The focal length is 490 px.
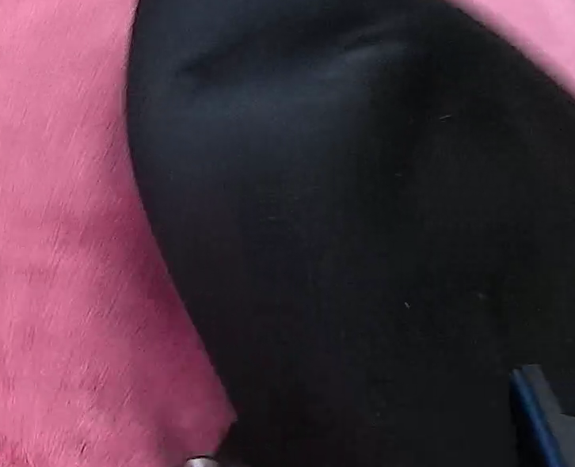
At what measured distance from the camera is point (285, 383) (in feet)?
0.361

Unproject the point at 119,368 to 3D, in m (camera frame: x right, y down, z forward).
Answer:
(-0.051, 0.039, 0.136)

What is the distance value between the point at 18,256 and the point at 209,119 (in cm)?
7.0

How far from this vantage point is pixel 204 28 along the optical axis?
0.145 metres

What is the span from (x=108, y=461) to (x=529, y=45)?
503 mm

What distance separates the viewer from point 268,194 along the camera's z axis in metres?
0.124

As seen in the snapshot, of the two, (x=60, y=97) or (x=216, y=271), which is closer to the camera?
(x=216, y=271)

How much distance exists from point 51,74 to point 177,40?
5.1 cm

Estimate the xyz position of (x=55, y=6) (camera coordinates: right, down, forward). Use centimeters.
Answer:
(-9.5, -8.5, 16.0)

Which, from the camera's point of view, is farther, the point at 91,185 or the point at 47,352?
the point at 91,185

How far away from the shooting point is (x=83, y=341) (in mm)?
133

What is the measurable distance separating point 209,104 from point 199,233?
0.038m

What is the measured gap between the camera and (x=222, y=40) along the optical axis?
0.471ft

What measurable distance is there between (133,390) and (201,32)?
0.110m

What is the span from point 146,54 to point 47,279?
7.4 cm

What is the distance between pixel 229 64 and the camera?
0.140 meters

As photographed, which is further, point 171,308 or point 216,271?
point 171,308

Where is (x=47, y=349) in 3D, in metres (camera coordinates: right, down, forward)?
(-0.071, 0.032, 0.126)

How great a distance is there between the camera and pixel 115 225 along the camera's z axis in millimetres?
150

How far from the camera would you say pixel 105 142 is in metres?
0.160

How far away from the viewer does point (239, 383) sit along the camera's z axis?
0.113 meters
